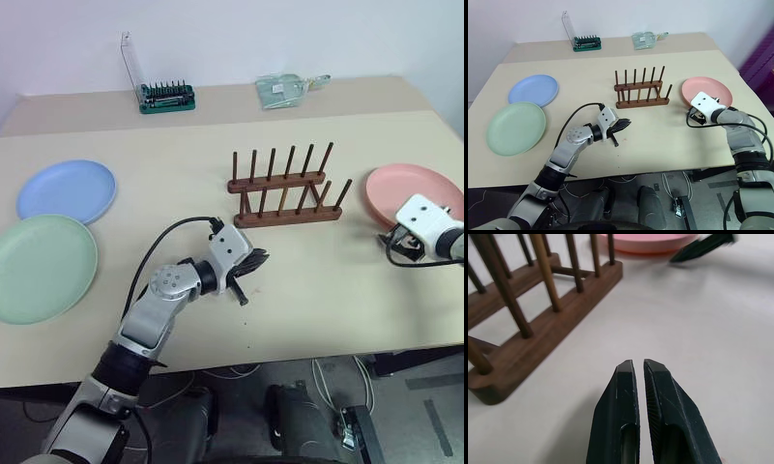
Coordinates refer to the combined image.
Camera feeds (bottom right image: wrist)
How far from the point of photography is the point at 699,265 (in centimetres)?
26.7

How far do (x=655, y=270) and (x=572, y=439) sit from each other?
236 mm

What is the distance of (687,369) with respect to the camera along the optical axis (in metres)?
0.145

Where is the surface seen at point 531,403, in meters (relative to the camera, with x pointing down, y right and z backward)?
(0.037, -0.062, -0.130)

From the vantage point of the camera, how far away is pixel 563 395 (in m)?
0.133

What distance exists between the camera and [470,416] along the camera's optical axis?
4.86 inches

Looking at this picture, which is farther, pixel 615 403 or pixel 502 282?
pixel 502 282

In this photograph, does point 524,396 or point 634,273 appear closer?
point 524,396

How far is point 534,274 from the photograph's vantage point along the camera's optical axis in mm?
247

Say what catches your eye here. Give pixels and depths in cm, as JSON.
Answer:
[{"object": "rack", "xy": [540, 325], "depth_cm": 16.2}]

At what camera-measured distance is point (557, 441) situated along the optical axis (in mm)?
111

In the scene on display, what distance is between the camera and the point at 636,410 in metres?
0.064

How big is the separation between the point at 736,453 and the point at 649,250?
286 mm

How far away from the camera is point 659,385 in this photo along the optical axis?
73mm

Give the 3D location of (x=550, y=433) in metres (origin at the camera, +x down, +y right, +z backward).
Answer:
(0.052, -0.043, -0.114)

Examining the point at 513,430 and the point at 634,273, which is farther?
the point at 634,273

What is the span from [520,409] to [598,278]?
0.522 ft

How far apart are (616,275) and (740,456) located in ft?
0.715
